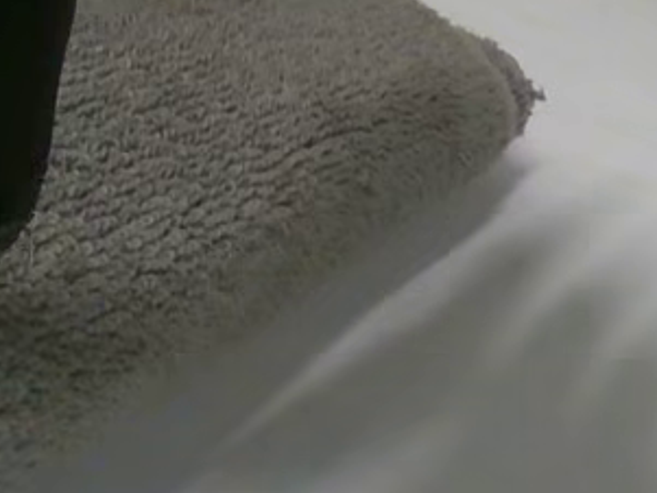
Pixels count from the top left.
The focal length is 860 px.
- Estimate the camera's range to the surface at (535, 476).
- 189 mm
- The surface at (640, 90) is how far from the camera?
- 367 mm
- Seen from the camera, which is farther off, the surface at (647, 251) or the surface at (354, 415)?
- the surface at (647, 251)
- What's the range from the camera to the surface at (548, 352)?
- 222 mm
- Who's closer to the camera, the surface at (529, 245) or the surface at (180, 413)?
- the surface at (180, 413)
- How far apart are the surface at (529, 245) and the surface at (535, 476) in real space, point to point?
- 87 mm
